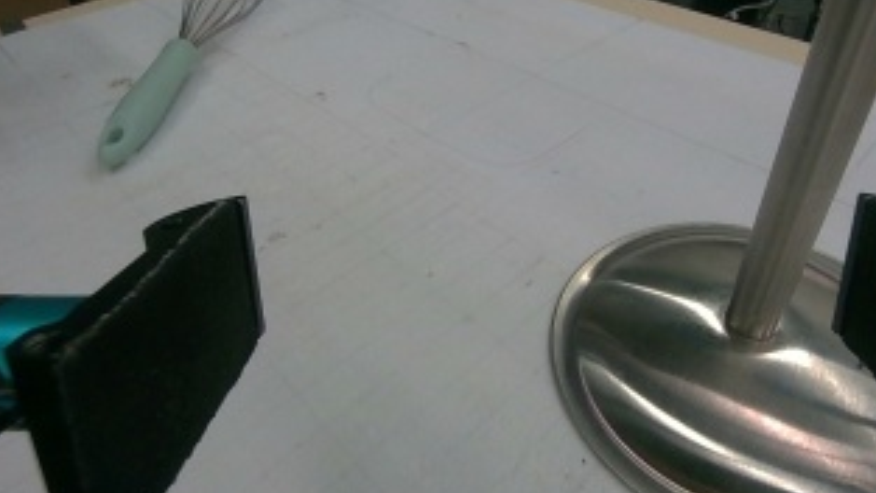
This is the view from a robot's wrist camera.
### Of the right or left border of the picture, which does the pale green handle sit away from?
Right

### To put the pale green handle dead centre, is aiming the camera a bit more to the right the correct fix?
No

